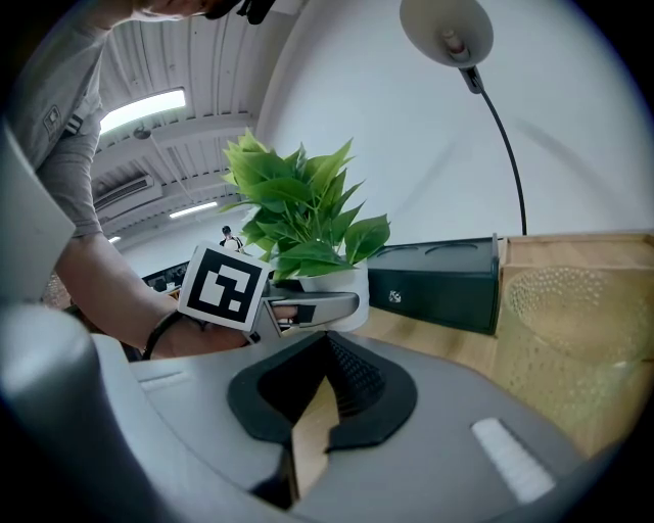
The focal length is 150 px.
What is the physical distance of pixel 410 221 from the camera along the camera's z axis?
626mm

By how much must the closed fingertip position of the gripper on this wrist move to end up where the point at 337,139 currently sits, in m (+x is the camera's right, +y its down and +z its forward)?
(0.083, -0.740, 0.669)

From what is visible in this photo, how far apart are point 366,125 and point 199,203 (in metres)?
4.36

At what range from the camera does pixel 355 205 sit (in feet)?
2.85

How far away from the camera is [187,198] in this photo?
2856 millimetres

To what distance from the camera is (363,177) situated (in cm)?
74.6

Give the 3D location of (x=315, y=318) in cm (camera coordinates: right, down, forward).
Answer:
(-1.0, 6.5, 15.8)

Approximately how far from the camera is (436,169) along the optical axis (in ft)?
1.48

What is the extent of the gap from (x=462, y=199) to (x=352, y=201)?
57.2 cm

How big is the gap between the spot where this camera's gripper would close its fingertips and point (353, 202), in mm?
870

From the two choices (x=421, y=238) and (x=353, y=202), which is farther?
(x=353, y=202)

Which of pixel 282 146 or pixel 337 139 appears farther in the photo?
pixel 282 146

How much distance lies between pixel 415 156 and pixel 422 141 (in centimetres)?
6.7

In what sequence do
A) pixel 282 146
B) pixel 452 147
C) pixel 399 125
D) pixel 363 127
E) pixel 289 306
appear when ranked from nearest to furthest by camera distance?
pixel 289 306
pixel 452 147
pixel 399 125
pixel 363 127
pixel 282 146

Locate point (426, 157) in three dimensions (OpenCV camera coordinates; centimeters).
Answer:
(38.5, -37.5, 46.3)

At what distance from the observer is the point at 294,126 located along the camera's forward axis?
1045 millimetres

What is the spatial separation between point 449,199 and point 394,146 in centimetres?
31.5

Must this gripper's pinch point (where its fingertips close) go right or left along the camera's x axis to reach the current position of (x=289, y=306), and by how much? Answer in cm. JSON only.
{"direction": "left", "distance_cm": 2.8}

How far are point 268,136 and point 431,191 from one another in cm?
189.8

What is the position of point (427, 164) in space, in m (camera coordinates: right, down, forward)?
(0.391, -0.350, 0.473)

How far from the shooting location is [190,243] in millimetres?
3237

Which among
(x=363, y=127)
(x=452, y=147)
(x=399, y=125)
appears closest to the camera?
(x=452, y=147)

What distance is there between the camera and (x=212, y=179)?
8.379ft

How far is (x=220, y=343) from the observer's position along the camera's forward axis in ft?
0.39

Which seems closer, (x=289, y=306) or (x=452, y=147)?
(x=289, y=306)

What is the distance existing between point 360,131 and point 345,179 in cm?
27.7
